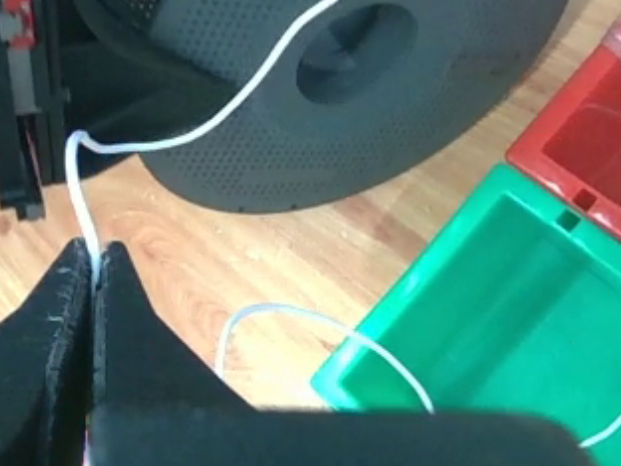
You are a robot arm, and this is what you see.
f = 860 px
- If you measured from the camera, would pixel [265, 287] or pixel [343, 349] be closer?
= pixel [343, 349]
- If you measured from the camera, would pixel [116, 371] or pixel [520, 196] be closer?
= pixel [116, 371]
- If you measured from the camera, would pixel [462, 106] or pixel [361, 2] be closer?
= pixel [361, 2]
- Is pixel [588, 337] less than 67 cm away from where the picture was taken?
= yes
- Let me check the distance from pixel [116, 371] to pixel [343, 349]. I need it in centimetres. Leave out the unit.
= 28.6
